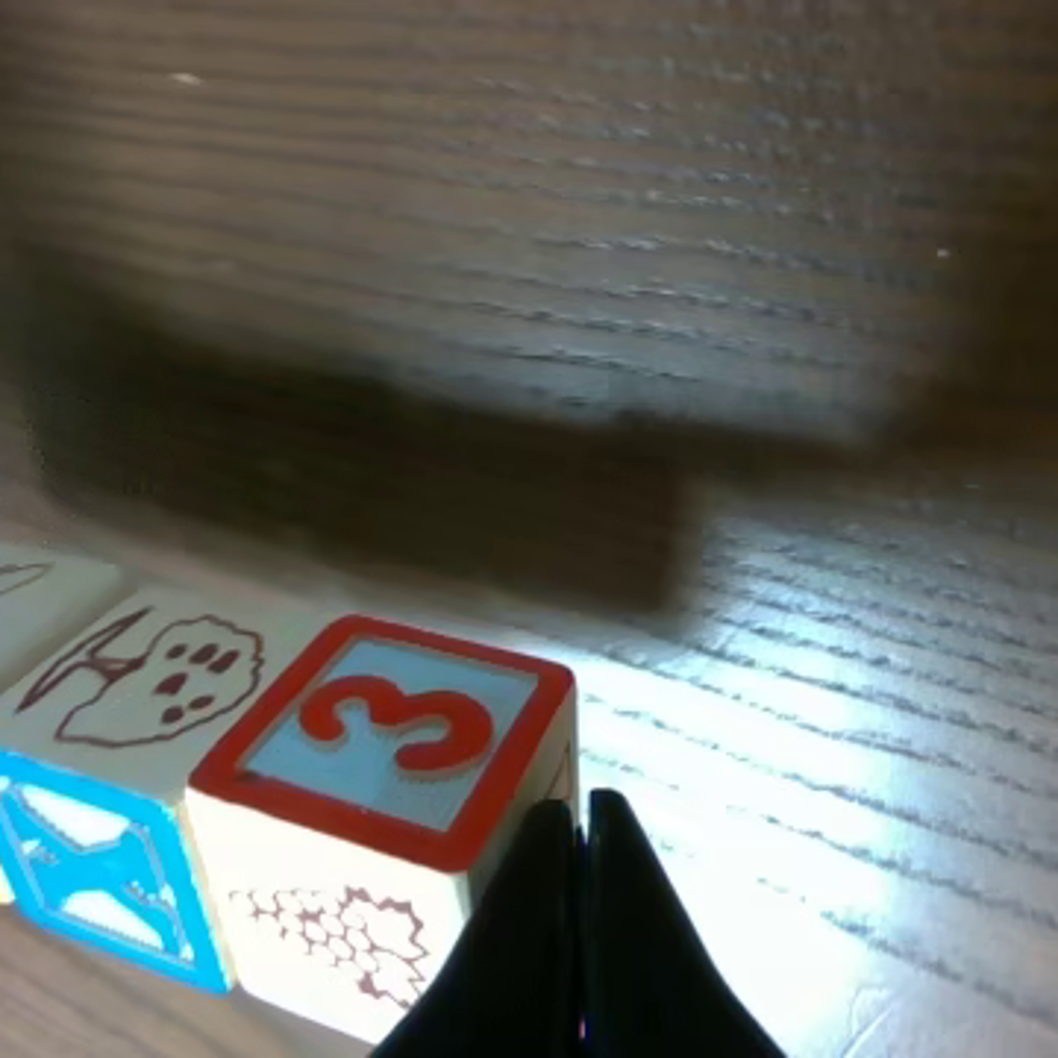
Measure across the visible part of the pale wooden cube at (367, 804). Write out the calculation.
Physical size ≈ 4.5 cm
Endpoints: (237, 975), (489, 646)
Apparent size = √((489 − 237)² + (975 − 646)²) = 414 px
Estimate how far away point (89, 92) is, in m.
0.143
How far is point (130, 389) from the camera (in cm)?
15.7
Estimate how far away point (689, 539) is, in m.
0.128
